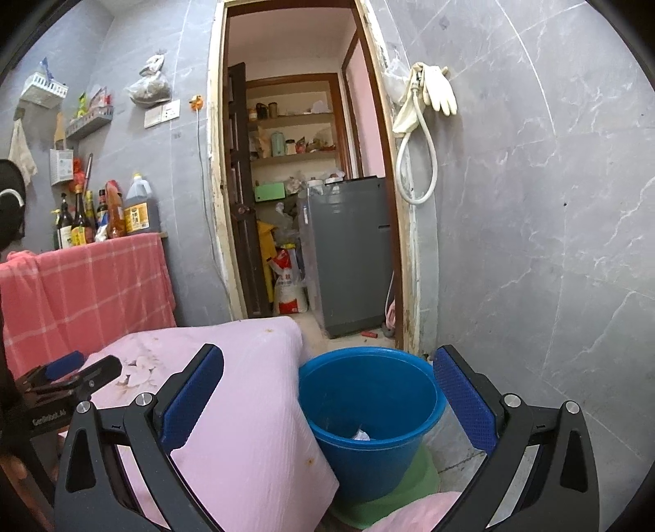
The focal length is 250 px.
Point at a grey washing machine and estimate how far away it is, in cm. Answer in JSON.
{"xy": [353, 249], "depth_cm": 131.9}
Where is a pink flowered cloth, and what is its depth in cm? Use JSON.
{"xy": [240, 408], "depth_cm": 24.5}
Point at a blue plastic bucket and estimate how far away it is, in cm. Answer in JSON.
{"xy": [371, 412], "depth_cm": 52.8}
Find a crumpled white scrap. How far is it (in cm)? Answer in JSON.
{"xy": [363, 435], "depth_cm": 52.1}
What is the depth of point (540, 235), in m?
0.437
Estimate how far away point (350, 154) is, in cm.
197.6
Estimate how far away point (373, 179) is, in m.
1.270
